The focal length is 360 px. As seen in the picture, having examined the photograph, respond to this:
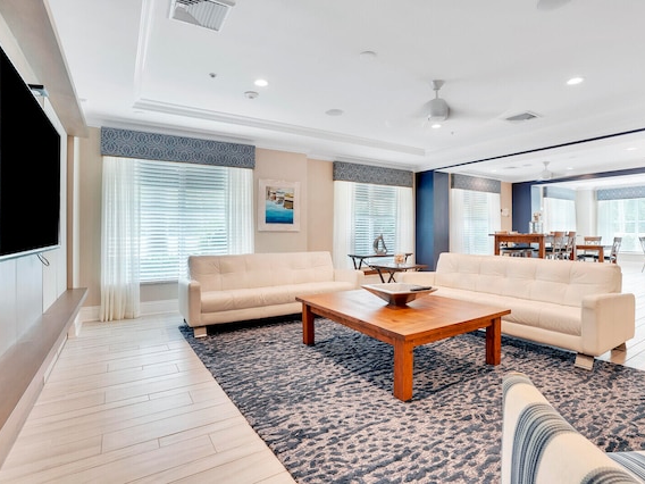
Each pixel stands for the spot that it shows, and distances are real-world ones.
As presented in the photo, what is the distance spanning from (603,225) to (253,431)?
13099mm

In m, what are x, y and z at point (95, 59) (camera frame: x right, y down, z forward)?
(-1.86, -1.50, 3.01)

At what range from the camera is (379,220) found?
7048 mm

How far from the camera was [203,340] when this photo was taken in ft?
12.1

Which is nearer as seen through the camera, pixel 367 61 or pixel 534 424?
pixel 534 424

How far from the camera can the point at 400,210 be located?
732 cm

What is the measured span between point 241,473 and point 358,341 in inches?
79.3

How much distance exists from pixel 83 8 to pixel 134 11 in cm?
31

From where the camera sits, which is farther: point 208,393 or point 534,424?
point 208,393

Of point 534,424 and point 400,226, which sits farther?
point 400,226

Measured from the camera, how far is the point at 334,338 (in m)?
3.66

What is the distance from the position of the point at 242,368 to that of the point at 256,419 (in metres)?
0.82

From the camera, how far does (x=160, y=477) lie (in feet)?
5.34

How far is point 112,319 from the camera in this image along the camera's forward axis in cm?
450

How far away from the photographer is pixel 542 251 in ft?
20.6

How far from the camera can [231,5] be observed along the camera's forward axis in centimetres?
235

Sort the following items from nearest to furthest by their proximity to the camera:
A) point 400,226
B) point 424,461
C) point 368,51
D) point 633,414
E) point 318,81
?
point 424,461, point 633,414, point 368,51, point 318,81, point 400,226

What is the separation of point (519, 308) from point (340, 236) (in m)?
3.65

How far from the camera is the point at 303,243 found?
235 inches

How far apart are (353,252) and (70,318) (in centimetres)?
476

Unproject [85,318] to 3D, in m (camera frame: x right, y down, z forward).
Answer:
(-2.88, 0.93, 4.47)

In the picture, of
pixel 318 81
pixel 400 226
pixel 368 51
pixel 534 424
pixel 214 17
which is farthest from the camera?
pixel 400 226

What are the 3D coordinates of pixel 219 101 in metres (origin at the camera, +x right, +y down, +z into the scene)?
(-1.17, -1.60, 4.13)
